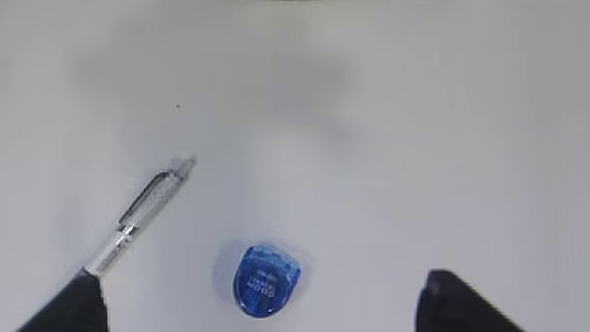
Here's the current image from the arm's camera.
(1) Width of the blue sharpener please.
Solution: 4 centimetres.
